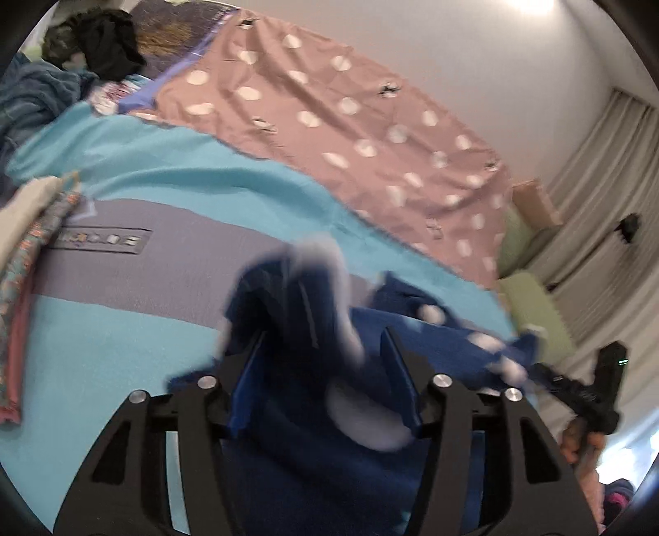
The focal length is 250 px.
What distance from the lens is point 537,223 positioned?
106.3 centimetres

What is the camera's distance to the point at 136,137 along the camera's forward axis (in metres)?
0.33

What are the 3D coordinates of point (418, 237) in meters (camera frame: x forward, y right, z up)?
(0.678, 0.256, 0.088)

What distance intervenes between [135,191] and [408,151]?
0.85 m

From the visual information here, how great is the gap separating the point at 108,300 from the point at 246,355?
173mm

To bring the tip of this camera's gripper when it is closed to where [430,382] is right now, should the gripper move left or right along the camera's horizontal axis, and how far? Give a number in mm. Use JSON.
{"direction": "right", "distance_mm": 35}

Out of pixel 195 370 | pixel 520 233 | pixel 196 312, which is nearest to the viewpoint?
pixel 195 370

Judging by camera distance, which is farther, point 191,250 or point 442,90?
point 442,90

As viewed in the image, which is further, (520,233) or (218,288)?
(520,233)

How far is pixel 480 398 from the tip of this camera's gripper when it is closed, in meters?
0.08

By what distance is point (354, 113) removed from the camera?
2.415 feet

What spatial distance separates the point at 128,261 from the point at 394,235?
56.9cm

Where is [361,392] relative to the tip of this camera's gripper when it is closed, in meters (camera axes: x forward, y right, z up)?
(-0.015, 0.017, -0.027)

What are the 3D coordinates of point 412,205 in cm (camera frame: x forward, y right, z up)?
(73.3, 26.2, 19.2)

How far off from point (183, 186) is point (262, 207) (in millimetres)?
136

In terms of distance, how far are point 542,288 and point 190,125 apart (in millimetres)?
1608

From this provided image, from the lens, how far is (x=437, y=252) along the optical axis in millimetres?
726

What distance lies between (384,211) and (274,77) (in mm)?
556

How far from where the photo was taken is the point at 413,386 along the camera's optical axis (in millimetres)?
77

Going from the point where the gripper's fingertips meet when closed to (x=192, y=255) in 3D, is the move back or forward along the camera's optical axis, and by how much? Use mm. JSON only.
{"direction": "forward", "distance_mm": 95}

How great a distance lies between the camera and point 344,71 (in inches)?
27.51

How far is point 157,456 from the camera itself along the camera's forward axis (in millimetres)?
47

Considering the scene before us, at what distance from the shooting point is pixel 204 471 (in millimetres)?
40

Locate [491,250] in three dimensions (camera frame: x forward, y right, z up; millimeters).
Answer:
(983, 753, 83)

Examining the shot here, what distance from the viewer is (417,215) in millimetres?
740

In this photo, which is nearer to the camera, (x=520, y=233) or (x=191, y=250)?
(x=191, y=250)

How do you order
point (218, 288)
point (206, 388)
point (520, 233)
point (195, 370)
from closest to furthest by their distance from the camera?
point (206, 388)
point (195, 370)
point (218, 288)
point (520, 233)
